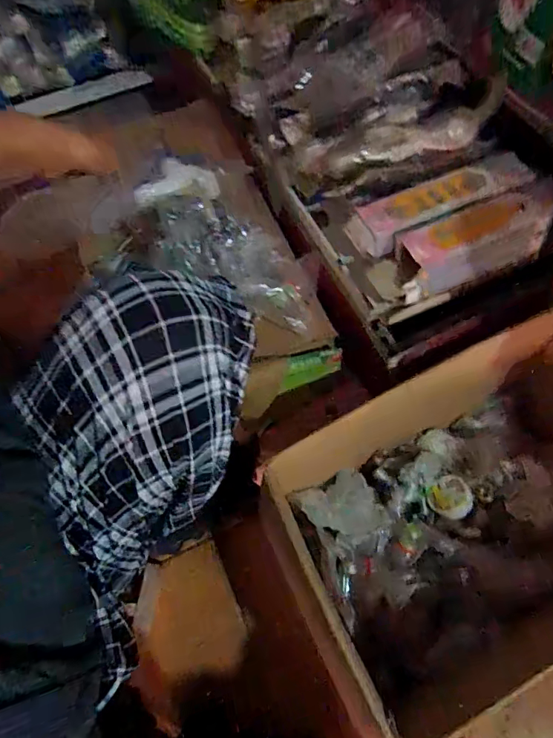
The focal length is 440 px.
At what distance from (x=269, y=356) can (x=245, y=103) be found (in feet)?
1.134

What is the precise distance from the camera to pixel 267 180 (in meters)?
0.629

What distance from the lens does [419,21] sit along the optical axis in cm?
58.0

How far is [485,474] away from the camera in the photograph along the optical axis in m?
0.594

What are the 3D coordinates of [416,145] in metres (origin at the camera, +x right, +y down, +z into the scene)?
(0.175, -0.268, 0.563)

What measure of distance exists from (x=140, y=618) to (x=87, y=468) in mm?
404

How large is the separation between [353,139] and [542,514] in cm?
55.1

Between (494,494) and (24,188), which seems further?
(494,494)

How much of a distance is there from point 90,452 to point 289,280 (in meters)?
0.350

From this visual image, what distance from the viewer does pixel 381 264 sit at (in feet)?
1.784

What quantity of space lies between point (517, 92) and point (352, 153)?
0.217 metres

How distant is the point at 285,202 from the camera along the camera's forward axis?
63.3 centimetres

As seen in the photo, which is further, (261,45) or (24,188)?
(261,45)

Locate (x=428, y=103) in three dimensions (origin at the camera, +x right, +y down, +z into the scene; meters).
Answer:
(0.192, -0.321, 0.572)

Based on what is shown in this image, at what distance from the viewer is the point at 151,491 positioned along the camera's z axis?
35.8cm

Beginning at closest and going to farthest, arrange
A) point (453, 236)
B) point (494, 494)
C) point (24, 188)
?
point (24, 188), point (453, 236), point (494, 494)

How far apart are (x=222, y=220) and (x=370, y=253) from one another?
18.5 centimetres

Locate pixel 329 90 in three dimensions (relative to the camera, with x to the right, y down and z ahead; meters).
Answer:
(0.072, -0.342, 0.596)

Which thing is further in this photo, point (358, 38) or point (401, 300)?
point (358, 38)

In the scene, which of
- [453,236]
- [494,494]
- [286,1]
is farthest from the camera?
[286,1]

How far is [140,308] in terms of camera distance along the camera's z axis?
32.7cm

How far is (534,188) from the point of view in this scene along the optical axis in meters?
0.547

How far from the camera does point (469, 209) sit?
0.532m
